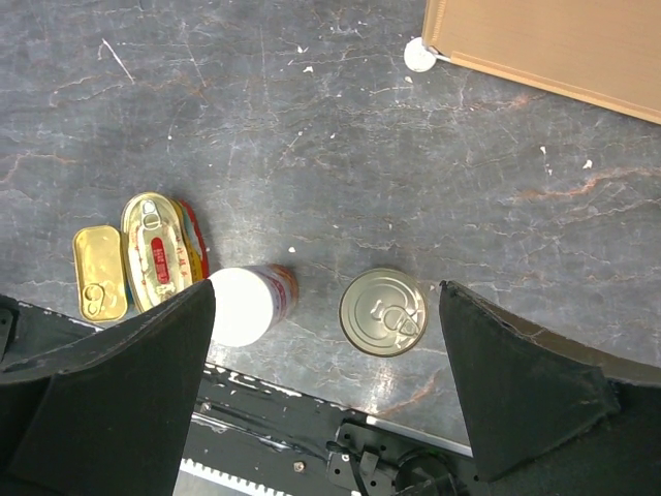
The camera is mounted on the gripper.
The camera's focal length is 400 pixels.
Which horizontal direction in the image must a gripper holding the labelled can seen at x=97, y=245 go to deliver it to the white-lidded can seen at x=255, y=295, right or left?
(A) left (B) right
(B)

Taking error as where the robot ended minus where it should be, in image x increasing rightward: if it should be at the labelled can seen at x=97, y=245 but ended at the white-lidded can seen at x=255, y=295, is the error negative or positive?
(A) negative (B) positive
(B)

